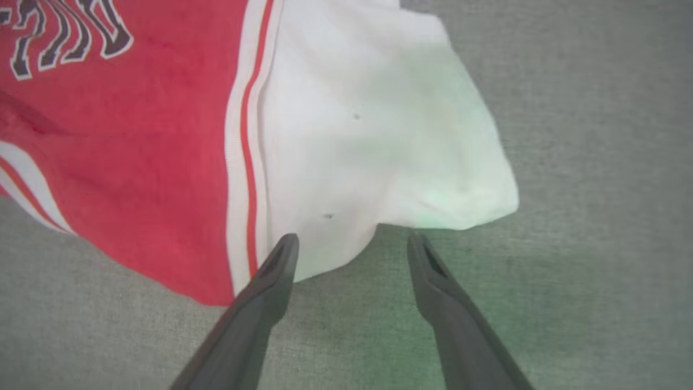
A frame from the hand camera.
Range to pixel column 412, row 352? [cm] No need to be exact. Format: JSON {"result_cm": 13}
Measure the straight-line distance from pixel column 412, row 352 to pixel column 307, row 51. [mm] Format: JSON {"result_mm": 151}
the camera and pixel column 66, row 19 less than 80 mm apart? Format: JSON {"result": false}
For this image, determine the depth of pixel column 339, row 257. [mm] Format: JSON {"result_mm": 122}
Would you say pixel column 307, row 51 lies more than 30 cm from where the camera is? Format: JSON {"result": false}
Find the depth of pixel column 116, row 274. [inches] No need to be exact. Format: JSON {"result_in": 6}
